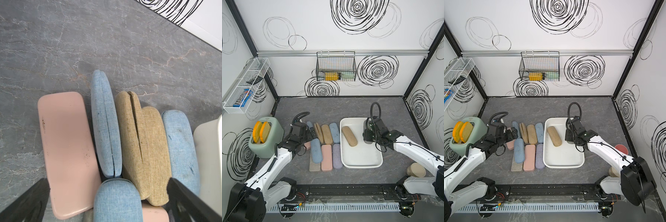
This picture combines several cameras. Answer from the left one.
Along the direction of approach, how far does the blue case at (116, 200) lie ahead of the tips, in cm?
2.6
